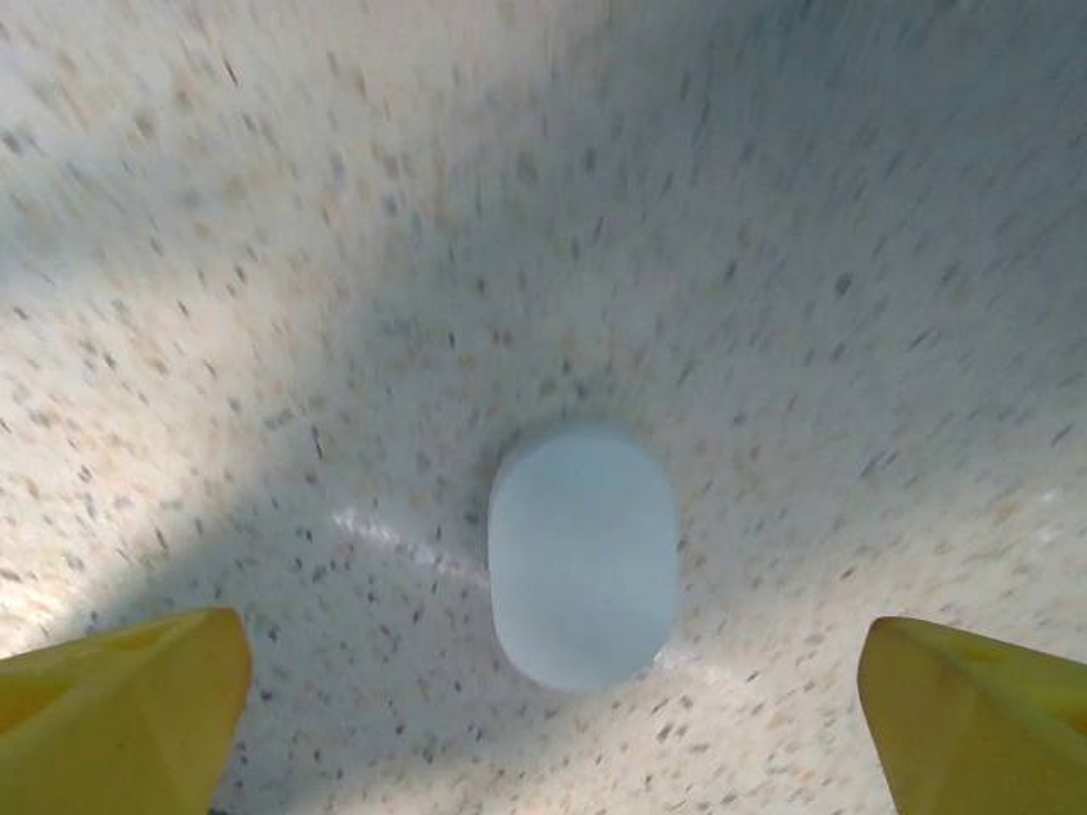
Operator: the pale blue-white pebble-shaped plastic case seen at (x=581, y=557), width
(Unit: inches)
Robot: about 1.7 inches
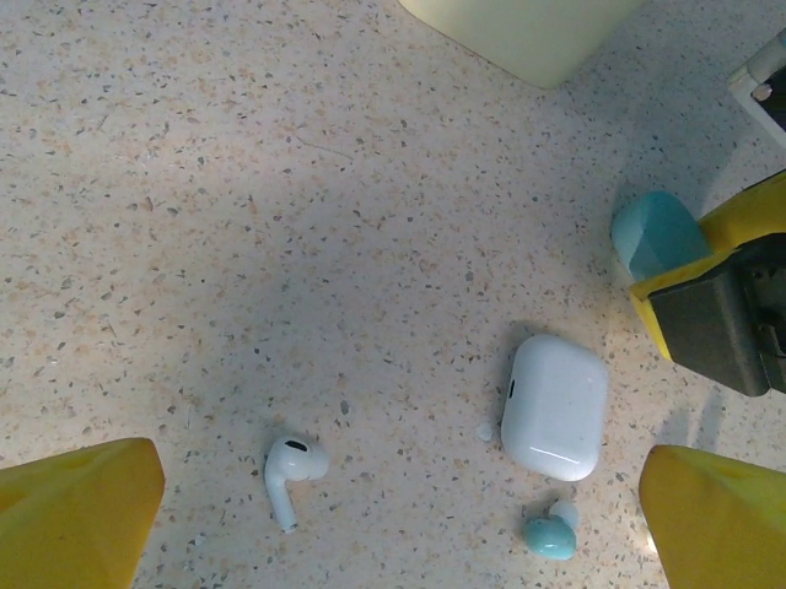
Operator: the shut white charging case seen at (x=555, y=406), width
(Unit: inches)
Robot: about 1.8 inches
